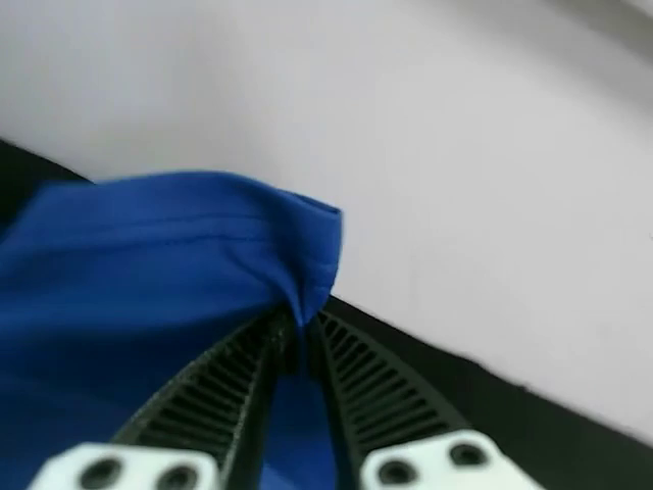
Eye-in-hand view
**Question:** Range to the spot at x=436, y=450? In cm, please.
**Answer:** It's roughly 7.6 centimetres from the lens.

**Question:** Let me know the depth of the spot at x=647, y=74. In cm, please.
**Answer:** It's about 24.9 centimetres away.

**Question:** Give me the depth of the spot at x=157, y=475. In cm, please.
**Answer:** Its depth is about 7.1 centimetres.

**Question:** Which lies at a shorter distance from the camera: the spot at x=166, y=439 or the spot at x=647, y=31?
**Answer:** That's the spot at x=166, y=439.

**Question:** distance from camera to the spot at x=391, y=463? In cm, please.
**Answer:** About 7.4 centimetres.

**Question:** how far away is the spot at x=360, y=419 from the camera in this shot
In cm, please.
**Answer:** The depth is 8.8 centimetres.

